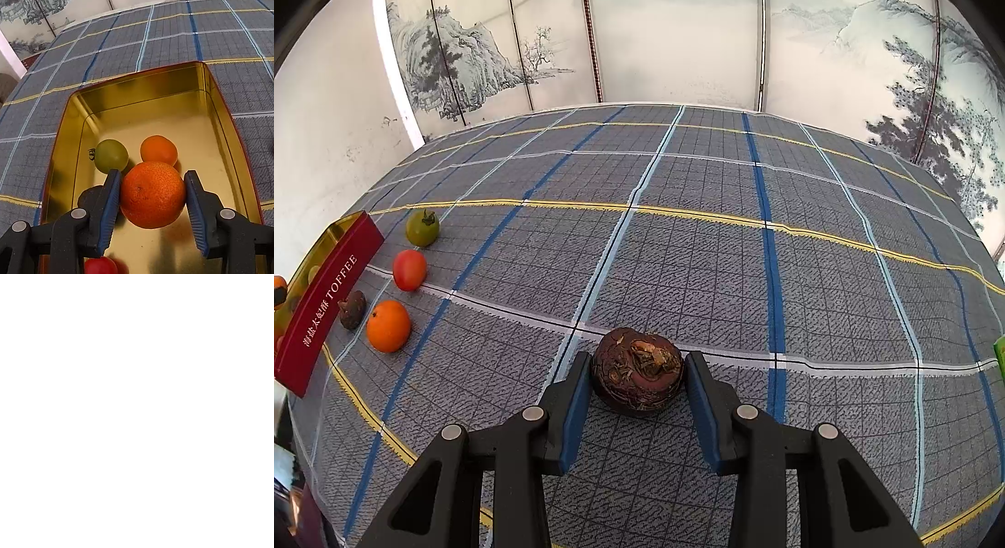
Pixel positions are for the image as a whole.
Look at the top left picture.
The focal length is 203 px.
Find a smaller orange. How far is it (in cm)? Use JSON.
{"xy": [159, 150], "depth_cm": 18.8}
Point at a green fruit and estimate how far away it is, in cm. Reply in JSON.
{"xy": [111, 155], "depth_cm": 19.5}
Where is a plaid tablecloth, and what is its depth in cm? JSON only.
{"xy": [183, 37], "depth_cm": 36.3}
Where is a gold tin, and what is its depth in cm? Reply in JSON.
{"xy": [144, 84], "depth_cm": 24.9}
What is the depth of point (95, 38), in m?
0.470
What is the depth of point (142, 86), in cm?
25.2
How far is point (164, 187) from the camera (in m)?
0.099
